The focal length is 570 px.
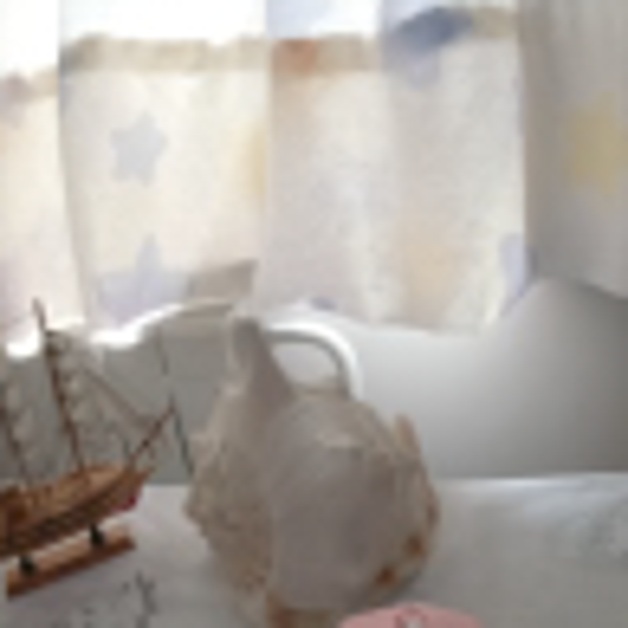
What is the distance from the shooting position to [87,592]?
15.51 inches

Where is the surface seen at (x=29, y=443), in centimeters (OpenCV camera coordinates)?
(-22.1, 8.3, 38.5)

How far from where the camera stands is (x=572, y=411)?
0.693 m

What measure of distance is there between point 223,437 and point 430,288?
0.887ft

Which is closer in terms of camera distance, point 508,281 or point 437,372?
point 508,281

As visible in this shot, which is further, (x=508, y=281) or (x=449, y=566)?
(x=508, y=281)

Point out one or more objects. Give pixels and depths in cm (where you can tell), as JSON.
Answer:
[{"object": "model ship", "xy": [35, 443], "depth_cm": 38.9}, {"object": "glass jug", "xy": [314, 475]}]

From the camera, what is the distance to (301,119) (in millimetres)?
550

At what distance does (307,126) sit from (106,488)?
1.250ft

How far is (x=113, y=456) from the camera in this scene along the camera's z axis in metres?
0.437

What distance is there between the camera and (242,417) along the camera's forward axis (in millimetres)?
375

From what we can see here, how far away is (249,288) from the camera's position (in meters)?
0.695

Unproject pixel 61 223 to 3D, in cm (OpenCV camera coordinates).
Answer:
(-32.2, -13.0, 66.3)

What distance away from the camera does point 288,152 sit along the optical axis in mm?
563

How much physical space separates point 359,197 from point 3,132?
1.526 feet

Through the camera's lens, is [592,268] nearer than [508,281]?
No

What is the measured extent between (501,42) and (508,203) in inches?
6.55

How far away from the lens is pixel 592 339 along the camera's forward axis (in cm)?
65.7
